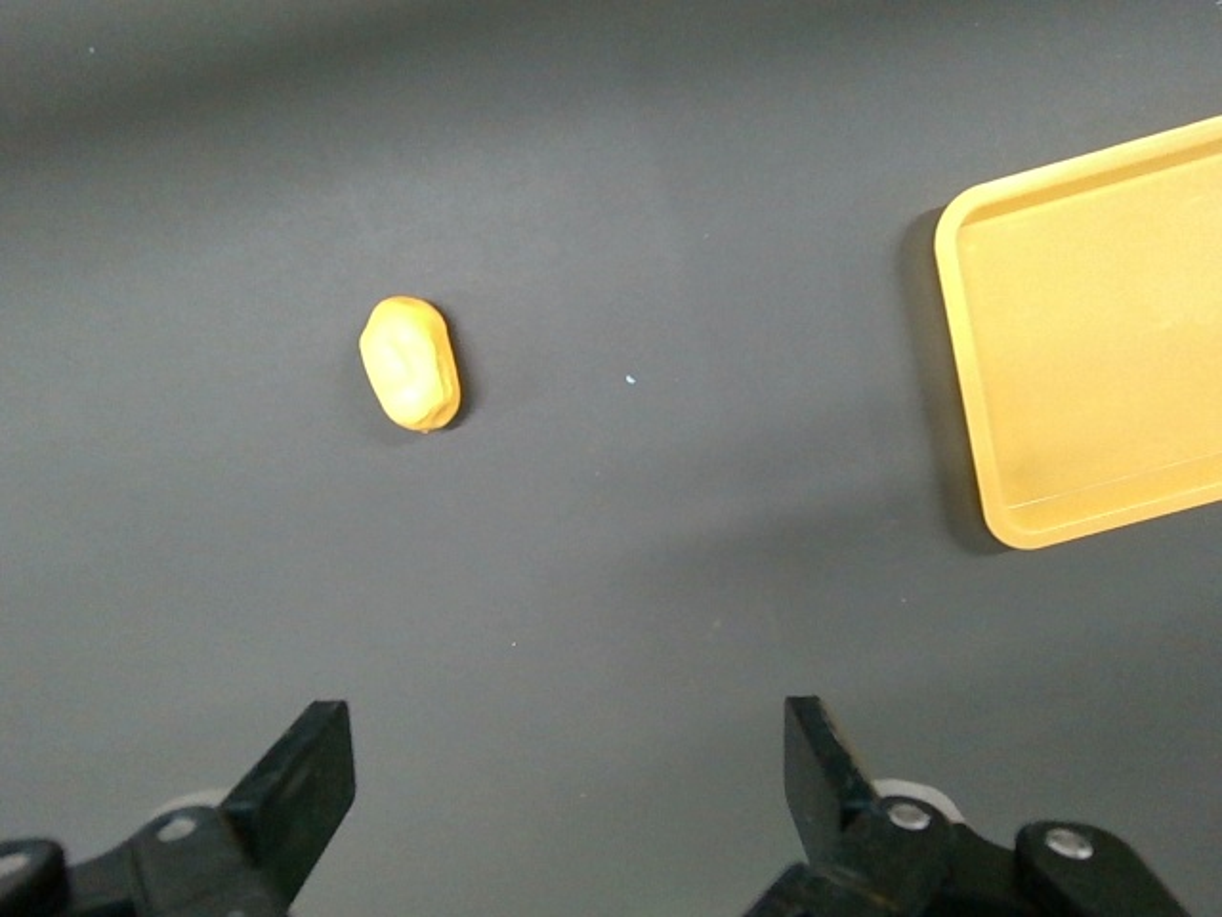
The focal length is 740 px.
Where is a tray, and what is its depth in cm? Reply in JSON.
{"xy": [1079, 266], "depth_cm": 52.0}
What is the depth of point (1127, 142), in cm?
51.2
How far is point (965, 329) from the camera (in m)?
0.51
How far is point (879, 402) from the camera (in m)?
0.55
